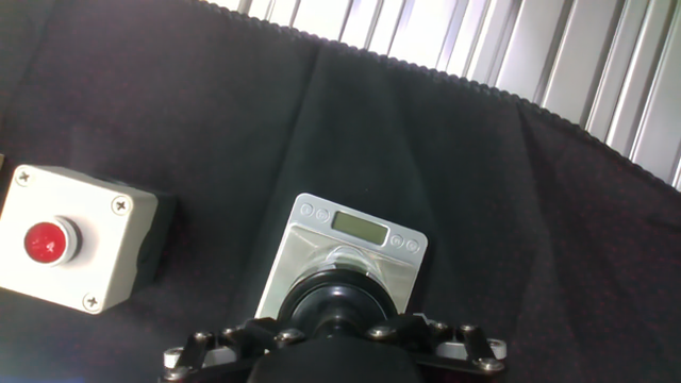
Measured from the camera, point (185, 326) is 37.3 centimeters away.
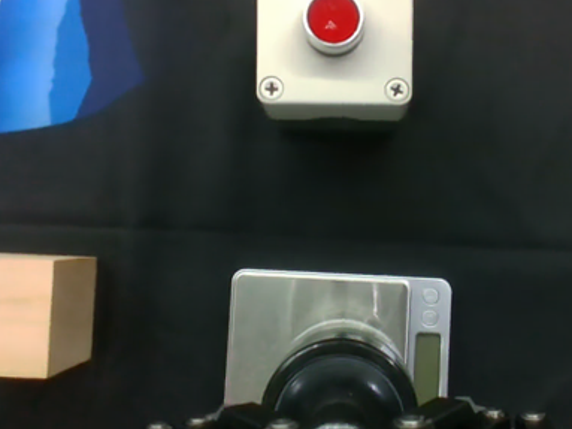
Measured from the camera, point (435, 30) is 40.0 centimeters away.
